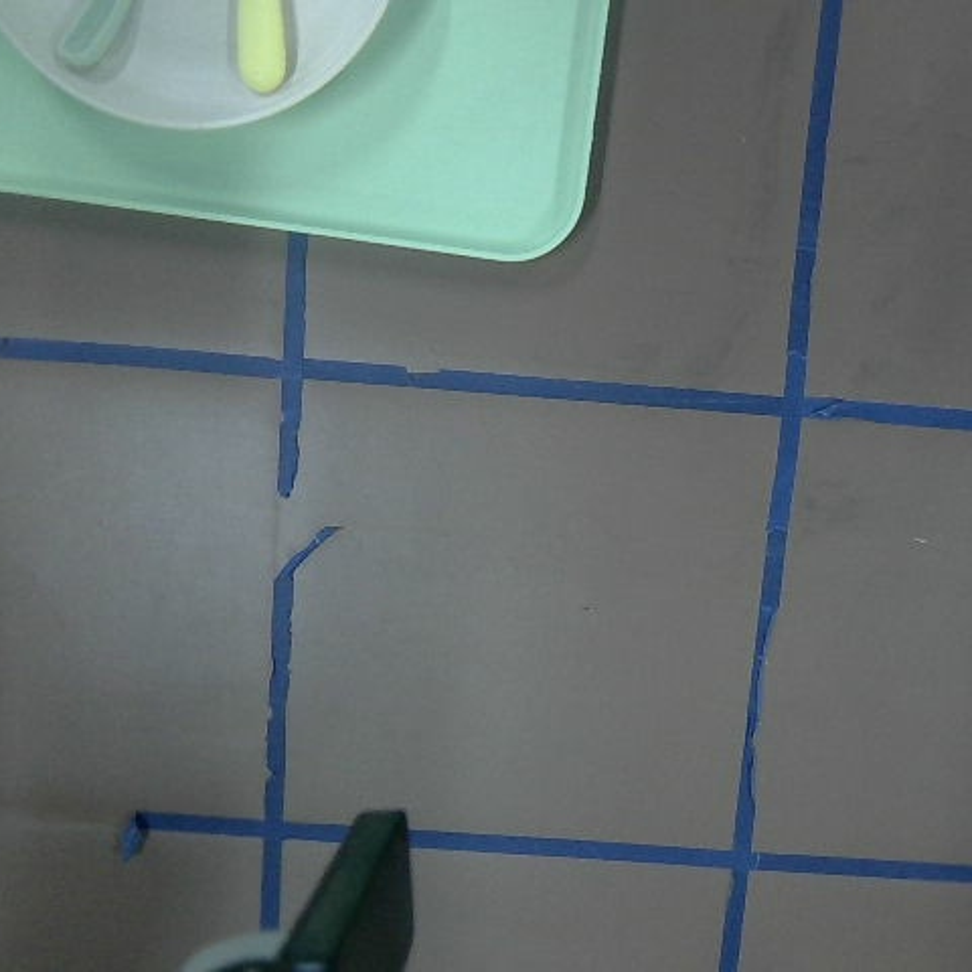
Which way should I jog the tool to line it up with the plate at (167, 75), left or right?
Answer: left
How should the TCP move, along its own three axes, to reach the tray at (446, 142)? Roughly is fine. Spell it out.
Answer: left by ten centimetres, then up by nineteen centimetres, then forward by thirty centimetres
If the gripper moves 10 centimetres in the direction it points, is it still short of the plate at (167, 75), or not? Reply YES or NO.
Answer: YES
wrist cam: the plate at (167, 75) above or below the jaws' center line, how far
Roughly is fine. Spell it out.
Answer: up by twenty-two centimetres
